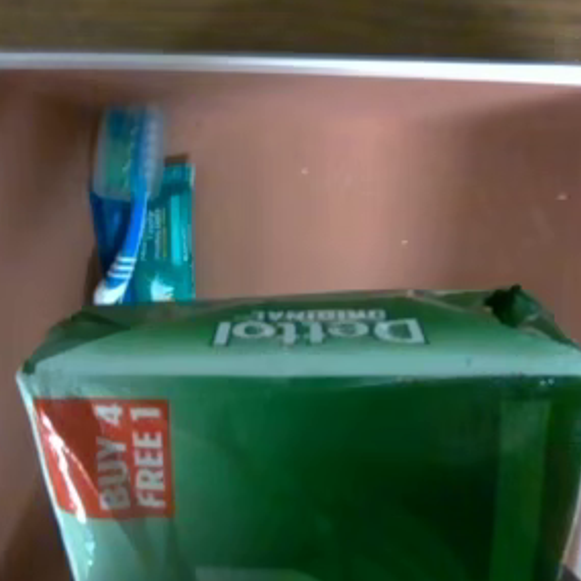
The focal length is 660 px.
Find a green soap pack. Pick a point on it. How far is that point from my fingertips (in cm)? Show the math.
Where the fingertips would meet: at (286, 571), depth ≈ 9.5 cm
Green soap pack: at (314, 451), depth ≈ 5.8 cm
Forward = object depth - fingertip depth = 5.8 - 9.5 = -3.7 cm
Right of the fingertips ≈ 0.3 cm
Down from the fingertips ≈ -2.4 cm
Straight-line distance = √(forward² + right² + down²) = √((-3.7)² + 0.3² + (-2.4)²) = 4.4 cm
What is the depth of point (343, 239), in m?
0.258
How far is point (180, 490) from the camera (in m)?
0.059
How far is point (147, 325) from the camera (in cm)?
6.9
